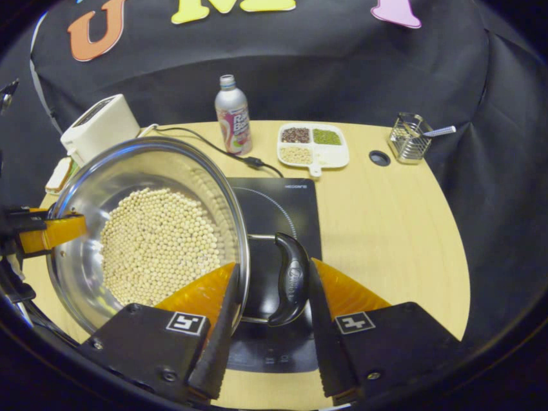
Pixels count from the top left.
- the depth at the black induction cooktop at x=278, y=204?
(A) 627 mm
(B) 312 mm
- B
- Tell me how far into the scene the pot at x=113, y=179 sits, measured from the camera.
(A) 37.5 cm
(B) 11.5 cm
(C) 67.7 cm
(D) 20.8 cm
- D
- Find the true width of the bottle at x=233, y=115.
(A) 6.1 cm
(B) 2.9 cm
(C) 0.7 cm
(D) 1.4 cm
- A
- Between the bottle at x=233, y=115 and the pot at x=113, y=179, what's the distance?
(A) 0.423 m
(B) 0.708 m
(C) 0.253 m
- C
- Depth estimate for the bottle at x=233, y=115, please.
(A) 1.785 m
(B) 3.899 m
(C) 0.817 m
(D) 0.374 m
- D
